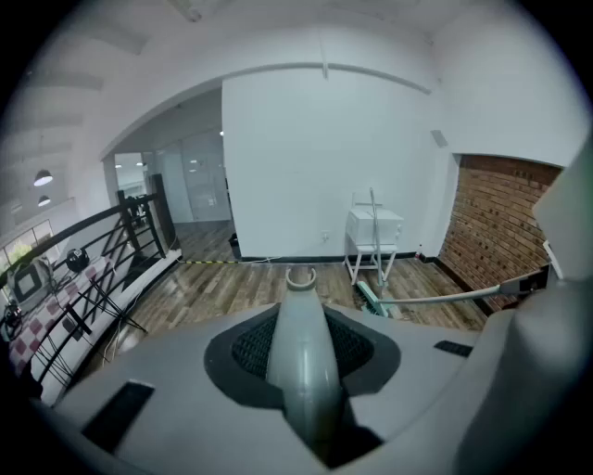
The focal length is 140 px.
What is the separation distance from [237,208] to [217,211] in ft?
7.877

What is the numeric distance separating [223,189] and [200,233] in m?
1.182

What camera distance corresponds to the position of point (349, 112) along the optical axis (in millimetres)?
1029

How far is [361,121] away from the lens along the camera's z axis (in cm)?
105.8

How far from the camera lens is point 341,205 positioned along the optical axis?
1408 mm

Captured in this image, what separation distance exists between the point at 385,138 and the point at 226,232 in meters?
2.971

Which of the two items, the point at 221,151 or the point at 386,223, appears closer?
the point at 386,223

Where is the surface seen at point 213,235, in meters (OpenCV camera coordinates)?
(-1.707, -0.017, 2.581)

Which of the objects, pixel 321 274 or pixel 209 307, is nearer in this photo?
pixel 209 307

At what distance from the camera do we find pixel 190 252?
1.943 meters

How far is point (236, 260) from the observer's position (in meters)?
1.779

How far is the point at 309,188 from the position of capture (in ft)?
4.439

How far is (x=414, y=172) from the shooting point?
1.211 metres

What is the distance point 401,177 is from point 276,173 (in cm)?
133.0

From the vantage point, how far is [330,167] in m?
1.261

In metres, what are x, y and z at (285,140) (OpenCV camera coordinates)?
(-0.116, -0.899, 1.168)
